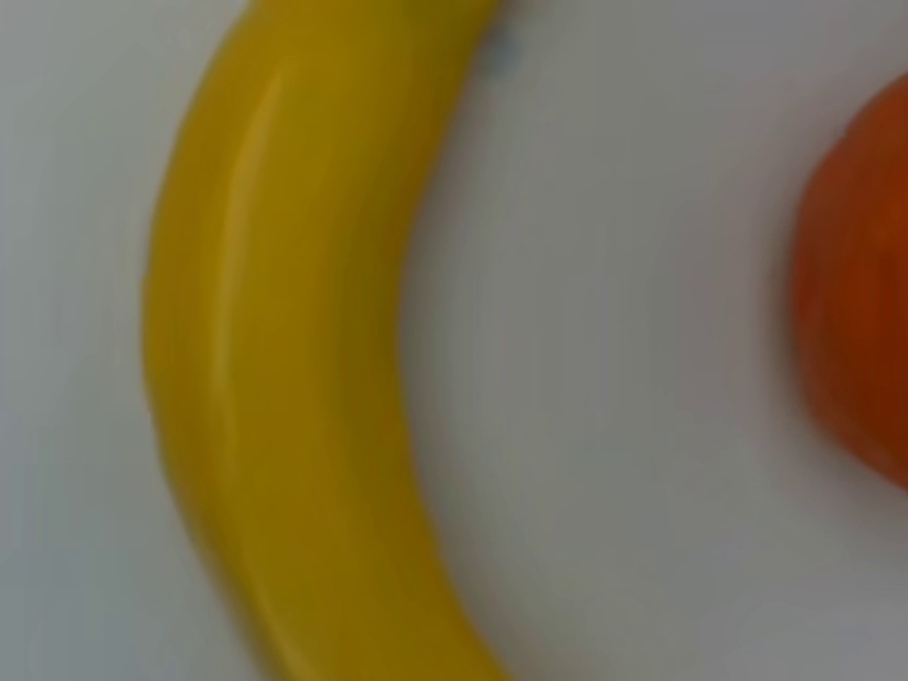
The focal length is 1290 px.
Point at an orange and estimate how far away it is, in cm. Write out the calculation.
Position in the image: (881, 284)
Opposite edges: (882, 93), (882, 471)
Span in the image = 471 - 93 = 378 px
Real span: about 5.6 cm
Depth = focal length * real span / span in the image = 1290 * 5.6 / 378 = 19.1 cm
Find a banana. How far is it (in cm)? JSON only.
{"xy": [314, 129], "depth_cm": 17.9}
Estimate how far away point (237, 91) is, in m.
0.179
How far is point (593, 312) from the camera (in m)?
0.220
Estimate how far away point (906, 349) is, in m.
0.180
